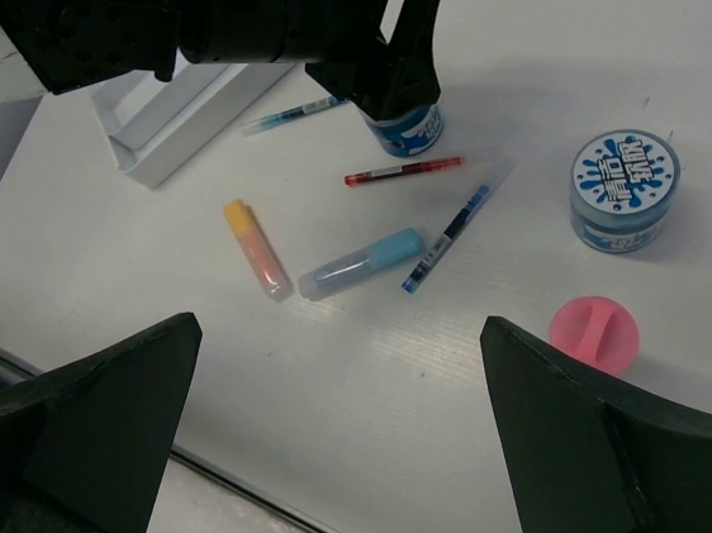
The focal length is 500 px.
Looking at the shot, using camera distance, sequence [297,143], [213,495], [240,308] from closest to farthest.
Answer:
1. [213,495]
2. [240,308]
3. [297,143]

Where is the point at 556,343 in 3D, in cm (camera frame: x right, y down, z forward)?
(10.3, 3.9, 25.3)

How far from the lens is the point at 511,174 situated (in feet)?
1.38

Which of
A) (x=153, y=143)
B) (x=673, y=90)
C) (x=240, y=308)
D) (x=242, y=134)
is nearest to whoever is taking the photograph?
(x=673, y=90)

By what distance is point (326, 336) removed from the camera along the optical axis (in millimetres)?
442

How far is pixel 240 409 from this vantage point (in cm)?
45.3

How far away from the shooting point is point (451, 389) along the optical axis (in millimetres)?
387

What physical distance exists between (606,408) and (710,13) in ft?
1.51

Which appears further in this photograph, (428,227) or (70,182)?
(70,182)

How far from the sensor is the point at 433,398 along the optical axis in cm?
38.9

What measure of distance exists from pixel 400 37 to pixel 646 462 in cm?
31.2

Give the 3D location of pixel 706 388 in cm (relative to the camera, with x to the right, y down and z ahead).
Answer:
(23.0, 8.0, 32.3)

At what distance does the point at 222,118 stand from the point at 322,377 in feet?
1.05

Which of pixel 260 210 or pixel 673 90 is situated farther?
pixel 260 210

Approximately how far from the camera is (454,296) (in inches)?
16.06

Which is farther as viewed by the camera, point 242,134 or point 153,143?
point 153,143

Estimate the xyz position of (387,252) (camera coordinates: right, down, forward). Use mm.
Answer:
(26, -12, 426)

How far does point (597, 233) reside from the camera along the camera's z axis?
1.133ft

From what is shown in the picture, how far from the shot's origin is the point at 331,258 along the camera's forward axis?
0.46 metres

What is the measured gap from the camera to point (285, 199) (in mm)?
506

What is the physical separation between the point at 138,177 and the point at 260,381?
0.29 m

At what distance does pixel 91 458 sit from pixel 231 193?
18.41 inches

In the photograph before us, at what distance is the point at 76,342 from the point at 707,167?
0.63 meters
